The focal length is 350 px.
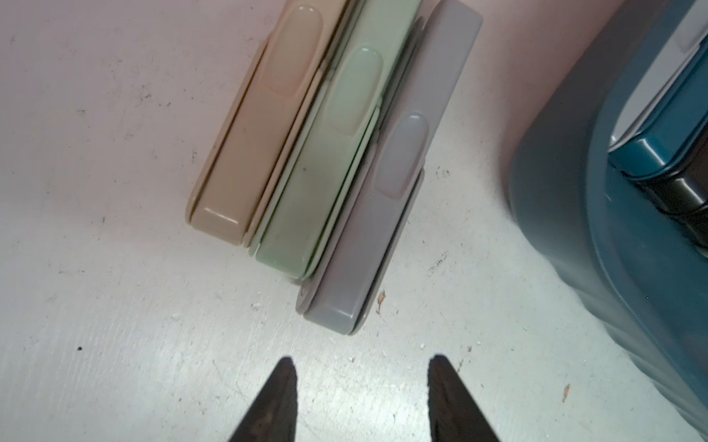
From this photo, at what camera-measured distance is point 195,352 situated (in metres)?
0.164

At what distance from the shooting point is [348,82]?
133 millimetres

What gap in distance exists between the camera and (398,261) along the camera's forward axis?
180mm

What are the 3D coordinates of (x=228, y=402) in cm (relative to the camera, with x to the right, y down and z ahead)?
(-5.8, 7.8, 16.9)

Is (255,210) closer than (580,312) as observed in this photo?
Yes

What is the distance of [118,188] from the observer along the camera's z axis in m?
0.151

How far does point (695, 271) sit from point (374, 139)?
0.722ft

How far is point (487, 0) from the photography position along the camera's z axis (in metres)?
0.175

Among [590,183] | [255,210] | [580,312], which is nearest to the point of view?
[590,183]

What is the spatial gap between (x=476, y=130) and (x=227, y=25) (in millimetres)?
133

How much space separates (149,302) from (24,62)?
108mm

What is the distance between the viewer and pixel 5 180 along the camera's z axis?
5.63 inches

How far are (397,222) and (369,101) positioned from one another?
0.159 ft

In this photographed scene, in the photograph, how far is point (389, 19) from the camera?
0.132 m

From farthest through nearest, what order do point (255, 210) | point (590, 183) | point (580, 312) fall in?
1. point (580, 312)
2. point (255, 210)
3. point (590, 183)

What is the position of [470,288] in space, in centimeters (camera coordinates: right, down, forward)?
(6.2, 3.3, 18.9)

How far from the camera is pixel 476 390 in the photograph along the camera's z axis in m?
0.195

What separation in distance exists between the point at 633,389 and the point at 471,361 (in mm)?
108

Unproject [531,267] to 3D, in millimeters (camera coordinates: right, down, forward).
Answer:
(98, 23, 195)

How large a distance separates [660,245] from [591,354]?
7.4 centimetres

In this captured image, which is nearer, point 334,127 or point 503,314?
point 334,127

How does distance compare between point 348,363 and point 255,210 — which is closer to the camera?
point 255,210

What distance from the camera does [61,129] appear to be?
0.145m
